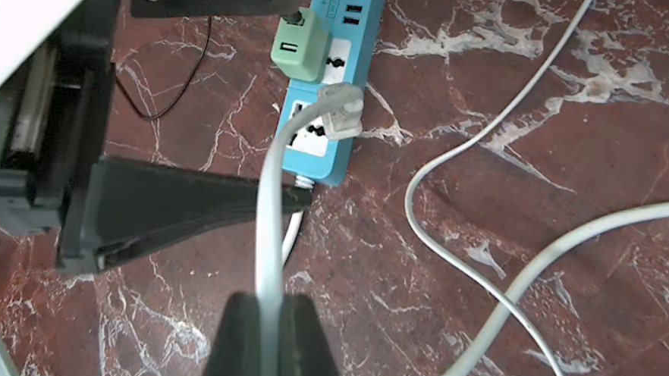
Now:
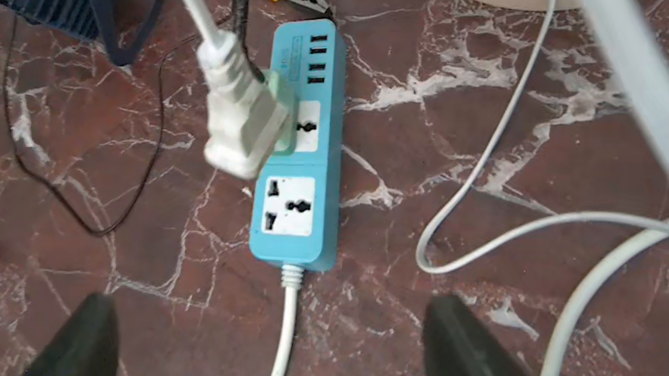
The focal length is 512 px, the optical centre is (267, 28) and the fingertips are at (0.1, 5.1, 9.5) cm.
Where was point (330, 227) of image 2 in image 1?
[342, 152]
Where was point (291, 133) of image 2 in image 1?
[321, 65]
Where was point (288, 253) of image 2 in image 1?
[303, 167]
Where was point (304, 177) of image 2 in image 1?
[326, 106]
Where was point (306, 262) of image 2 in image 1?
[317, 178]
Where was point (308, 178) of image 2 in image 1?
[329, 107]
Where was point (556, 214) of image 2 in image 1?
[548, 180]
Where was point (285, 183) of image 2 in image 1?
[309, 108]
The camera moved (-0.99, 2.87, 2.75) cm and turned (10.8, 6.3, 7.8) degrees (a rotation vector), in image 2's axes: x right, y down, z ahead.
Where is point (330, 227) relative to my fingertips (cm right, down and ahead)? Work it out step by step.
Match in image 1: (342, 152)
Lens distortion: small, but non-square pixels can throw off triangulation
Depth: about 32.7 cm
Right of the camera: about 4.0 cm
Down from the camera: about 11.9 cm
Offset = (right, down, depth) - fingertips = (4.0, 11.9, 32.7) - (0.1, 5.1, 9.5) = (3.9, 6.8, 23.2) cm
Between the fingers? no
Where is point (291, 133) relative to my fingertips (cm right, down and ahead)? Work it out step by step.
Match in image 1: (321, 65)
Lens distortion: small, but non-square pixels can throw off triangulation
Depth: about 33.7 cm
Right of the camera: about 1.6 cm
Down from the camera: about 6.4 cm
Offset = (right, down, depth) - fingertips = (1.6, 6.4, 33.7) - (0.1, 5.1, 9.5) = (1.5, 1.3, 24.2) cm
Between the fingers? no
